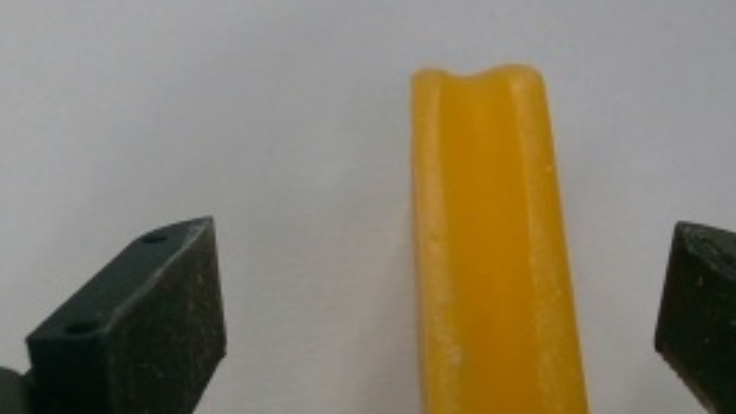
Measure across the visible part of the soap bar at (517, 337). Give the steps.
True size ≈ 2.9 cm
Endpoints: (421, 350), (574, 330)
Size in the image = √((574 − 421)² + (350 − 330)²) = 154 px
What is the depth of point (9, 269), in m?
0.19
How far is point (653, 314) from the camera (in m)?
0.18
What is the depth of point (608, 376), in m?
0.18
